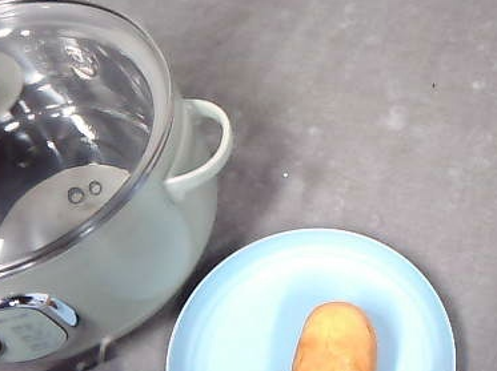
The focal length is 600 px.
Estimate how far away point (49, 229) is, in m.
0.48
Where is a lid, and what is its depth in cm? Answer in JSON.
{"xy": [11, 176], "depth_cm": 48.6}
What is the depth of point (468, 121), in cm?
53.9
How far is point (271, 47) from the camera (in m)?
0.60
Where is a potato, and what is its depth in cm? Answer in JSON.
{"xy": [333, 367], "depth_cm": 37.5}
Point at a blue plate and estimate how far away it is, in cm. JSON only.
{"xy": [233, 342], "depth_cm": 44.3}
